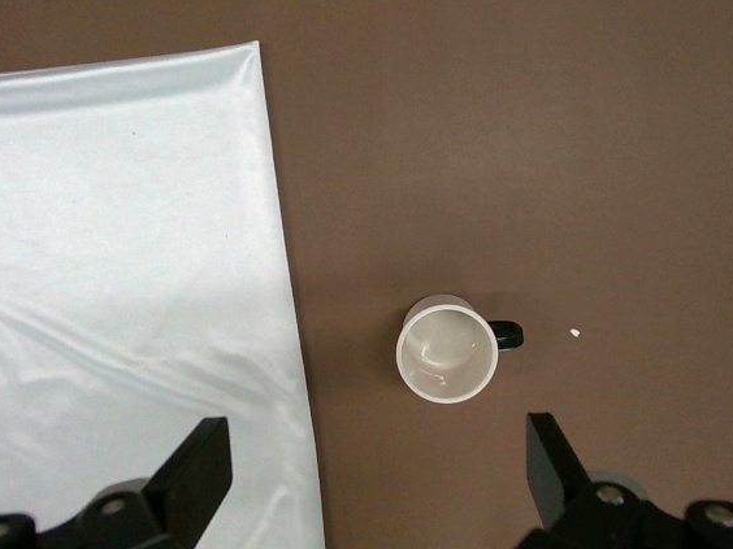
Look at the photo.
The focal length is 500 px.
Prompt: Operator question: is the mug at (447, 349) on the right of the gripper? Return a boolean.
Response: True

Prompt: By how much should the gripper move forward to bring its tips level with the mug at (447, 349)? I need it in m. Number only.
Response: 0.380

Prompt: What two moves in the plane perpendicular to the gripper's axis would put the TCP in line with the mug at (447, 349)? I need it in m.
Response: right by 0.053, down by 0.106

